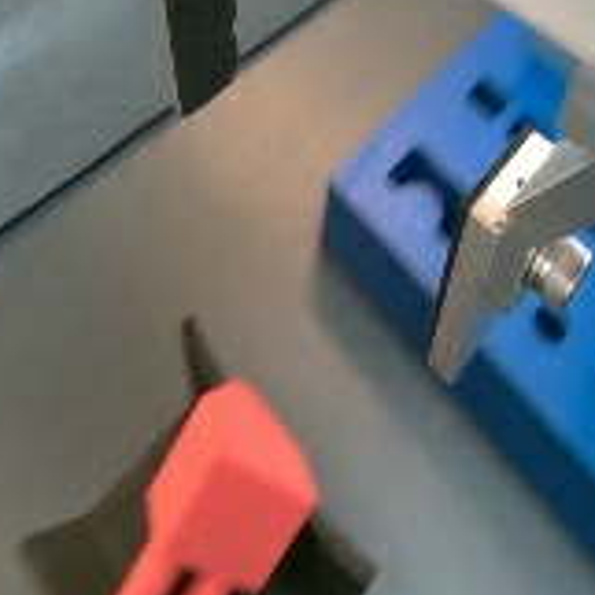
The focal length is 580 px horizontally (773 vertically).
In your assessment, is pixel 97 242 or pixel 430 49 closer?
pixel 97 242

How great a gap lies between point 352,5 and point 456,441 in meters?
0.291

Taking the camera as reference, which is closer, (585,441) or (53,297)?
(585,441)

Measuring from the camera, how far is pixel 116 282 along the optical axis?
35.8 centimetres

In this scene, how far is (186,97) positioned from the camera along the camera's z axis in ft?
0.531

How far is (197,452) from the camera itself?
0.707ft

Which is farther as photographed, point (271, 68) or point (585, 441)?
point (271, 68)

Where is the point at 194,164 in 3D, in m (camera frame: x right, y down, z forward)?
(-0.072, -0.070, 0.402)

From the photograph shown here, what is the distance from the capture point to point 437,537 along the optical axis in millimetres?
311

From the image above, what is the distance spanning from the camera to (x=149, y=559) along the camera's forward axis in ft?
0.749

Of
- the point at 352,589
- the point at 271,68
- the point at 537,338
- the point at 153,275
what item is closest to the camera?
the point at 352,589

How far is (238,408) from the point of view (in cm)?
24.1

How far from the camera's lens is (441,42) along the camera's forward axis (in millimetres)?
474

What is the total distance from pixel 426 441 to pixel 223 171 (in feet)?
0.630

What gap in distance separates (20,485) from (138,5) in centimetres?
24.9

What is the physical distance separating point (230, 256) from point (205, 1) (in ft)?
0.751

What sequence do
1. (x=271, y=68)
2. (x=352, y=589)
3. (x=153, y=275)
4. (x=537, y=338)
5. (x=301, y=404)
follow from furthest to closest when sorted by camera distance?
(x=271, y=68)
(x=153, y=275)
(x=301, y=404)
(x=537, y=338)
(x=352, y=589)

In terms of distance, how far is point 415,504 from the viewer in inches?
12.50

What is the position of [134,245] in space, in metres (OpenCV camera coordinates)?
(-0.105, -0.025, 0.371)

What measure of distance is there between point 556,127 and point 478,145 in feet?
0.186

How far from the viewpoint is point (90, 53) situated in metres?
0.383

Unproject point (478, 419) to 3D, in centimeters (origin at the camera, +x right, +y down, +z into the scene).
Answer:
(10.4, 5.3, 33.3)

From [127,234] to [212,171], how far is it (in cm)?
6.8
